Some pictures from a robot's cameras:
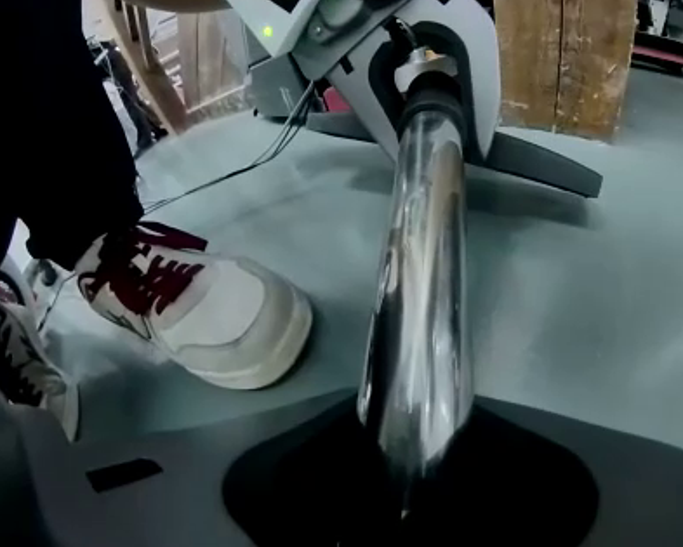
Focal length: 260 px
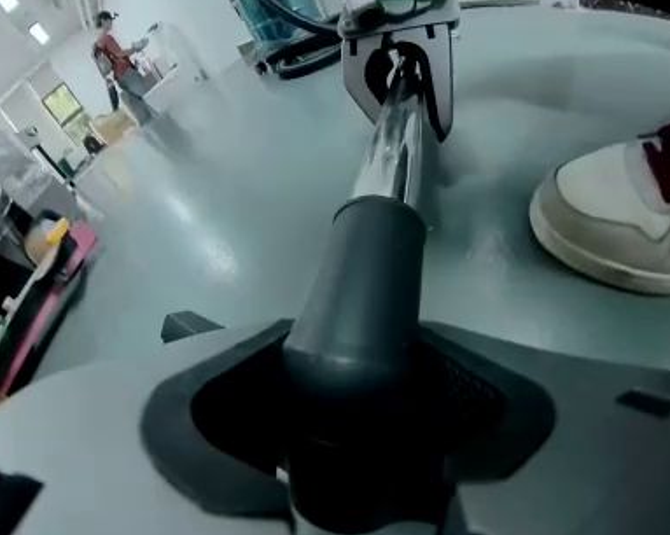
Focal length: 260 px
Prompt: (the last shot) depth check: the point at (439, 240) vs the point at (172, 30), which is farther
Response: the point at (172, 30)

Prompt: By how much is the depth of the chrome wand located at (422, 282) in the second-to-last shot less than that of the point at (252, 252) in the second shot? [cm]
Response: 21.0 cm

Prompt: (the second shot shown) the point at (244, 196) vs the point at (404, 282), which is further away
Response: the point at (244, 196)

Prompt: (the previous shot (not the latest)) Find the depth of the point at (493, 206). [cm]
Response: 20.3 cm

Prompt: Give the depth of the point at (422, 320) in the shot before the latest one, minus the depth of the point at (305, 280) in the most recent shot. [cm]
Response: -16.9 cm

